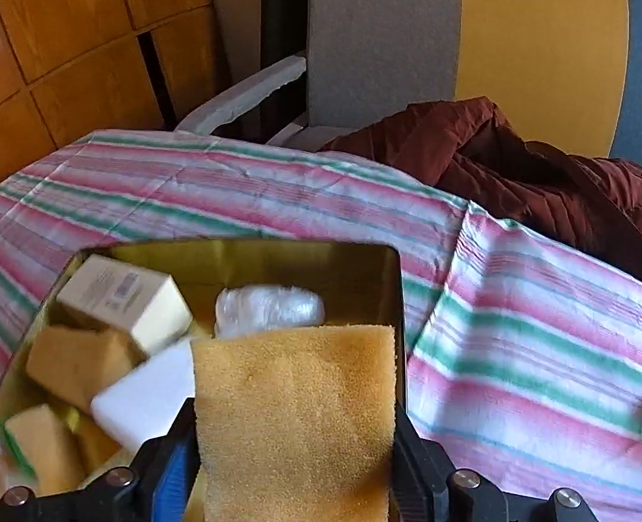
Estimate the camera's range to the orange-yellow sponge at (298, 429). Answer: Roughly 8.7cm.
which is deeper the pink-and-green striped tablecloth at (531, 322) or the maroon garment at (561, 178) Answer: The maroon garment, by depth.
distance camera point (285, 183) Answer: Its depth is about 39.6cm.
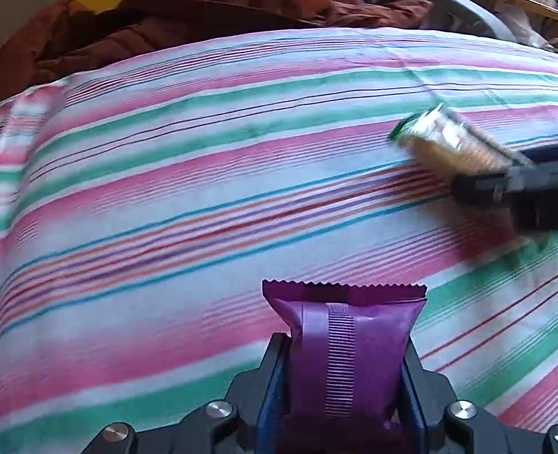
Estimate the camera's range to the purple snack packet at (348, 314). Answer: Roughly 10.2cm.
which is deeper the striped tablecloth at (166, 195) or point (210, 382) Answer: The striped tablecloth at (166, 195), by depth.
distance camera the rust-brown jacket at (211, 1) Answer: Its depth is about 36.4cm.
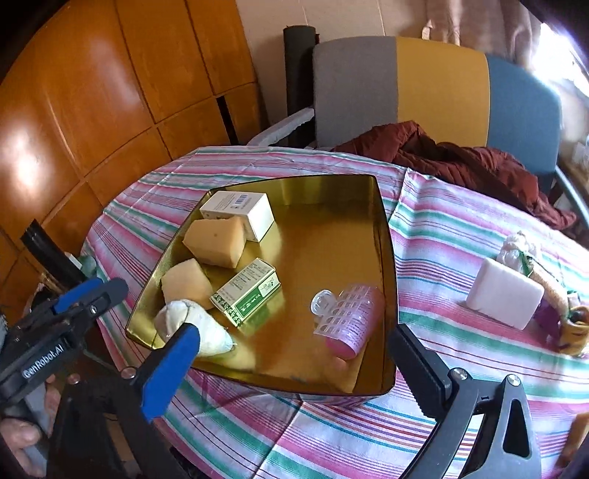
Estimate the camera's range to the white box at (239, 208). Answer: Roughly 29.6cm.
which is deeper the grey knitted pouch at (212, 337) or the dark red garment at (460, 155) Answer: The dark red garment, by depth.
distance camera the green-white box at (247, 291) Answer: Its depth is about 22.1cm.
